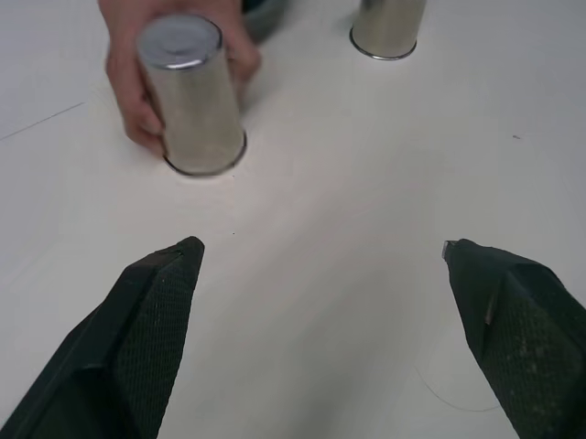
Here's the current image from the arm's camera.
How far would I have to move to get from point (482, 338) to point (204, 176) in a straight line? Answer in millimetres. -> 207 mm.
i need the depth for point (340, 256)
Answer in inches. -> 8.6 in.
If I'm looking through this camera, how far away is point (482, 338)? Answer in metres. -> 0.080 m.
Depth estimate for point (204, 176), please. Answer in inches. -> 9.8 in.
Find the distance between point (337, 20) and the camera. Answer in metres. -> 0.334 m.
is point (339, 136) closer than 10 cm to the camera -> No.
